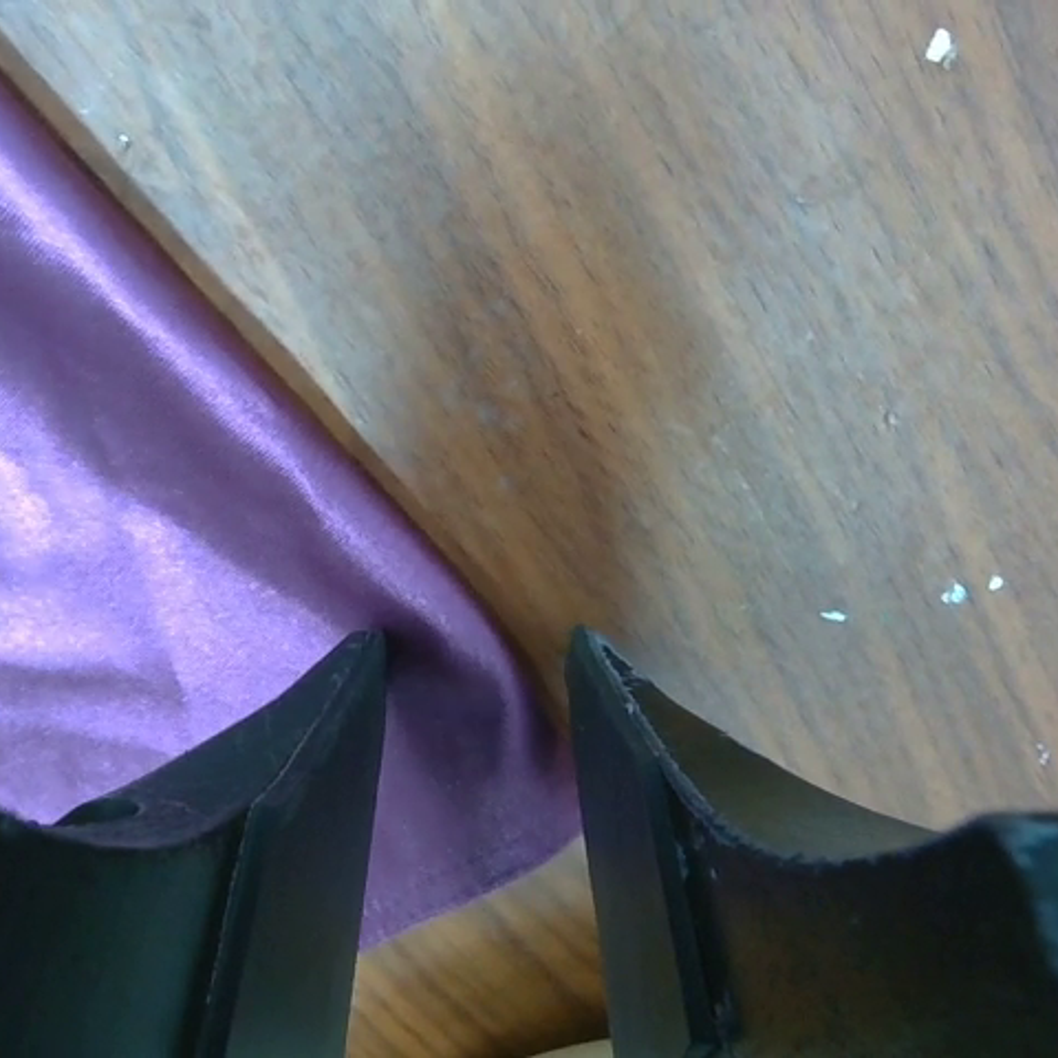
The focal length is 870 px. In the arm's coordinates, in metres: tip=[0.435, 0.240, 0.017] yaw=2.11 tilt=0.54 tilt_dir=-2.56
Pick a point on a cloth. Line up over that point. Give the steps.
Cloth: pixel (60, 538)
Going straight down, the gripper lands at: (474, 643)
Gap right in the picture ~ -0.072 m
Gap up in the picture ~ 0.018 m
Picture right, in the arm's axes = (cos(yaw), sin(yaw)) = (cos(2.11), sin(2.11)) = (-0.513, 0.858)
Picture up, in the arm's axes = (-sin(yaw), cos(yaw)) = (-0.858, -0.513)
Move = gap right * picture right + gap up * picture up = -0.072 * (-0.513, 0.858) + 0.018 * (-0.858, -0.513) = (0.021, -0.071) m
Goal = tip + move = (0.435, 0.240) + (0.021, -0.071) = (0.456, 0.169) m
Distance to move = sqrt(0.021**2 + (-0.071)**2) = 0.074 m
Already lined up (within 0.02 m)? 0.074 >= 0.02, so no
